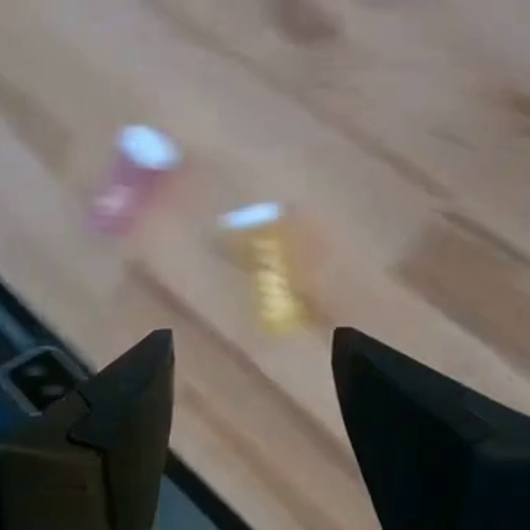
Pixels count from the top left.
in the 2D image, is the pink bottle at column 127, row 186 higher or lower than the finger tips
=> The pink bottle at column 127, row 186 is higher in the 2D image.
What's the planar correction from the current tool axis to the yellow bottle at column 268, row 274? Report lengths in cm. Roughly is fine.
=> It's 2 cm right and 3 cm down.
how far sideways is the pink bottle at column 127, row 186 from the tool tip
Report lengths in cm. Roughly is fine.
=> From here, 6 cm left.
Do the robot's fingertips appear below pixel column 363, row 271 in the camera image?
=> Yes.
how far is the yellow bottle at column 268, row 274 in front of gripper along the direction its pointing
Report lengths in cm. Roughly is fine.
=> I'd say 13 cm.
